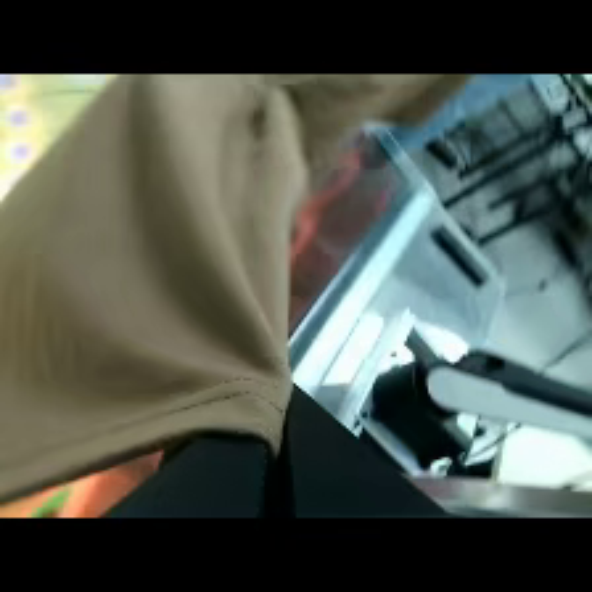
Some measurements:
The scene depth at the spot at (321, 239) is 959 millimeters.
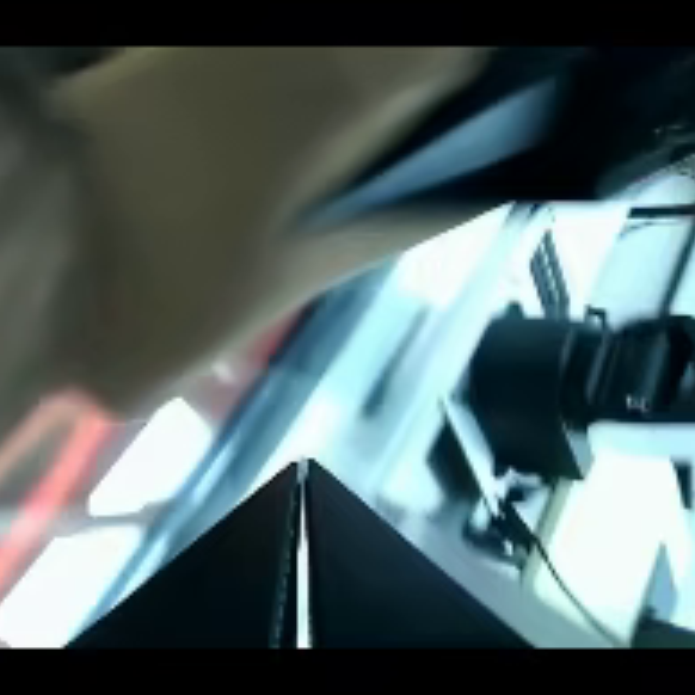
The scene depth at the spot at (256, 474) is 499 millimeters.
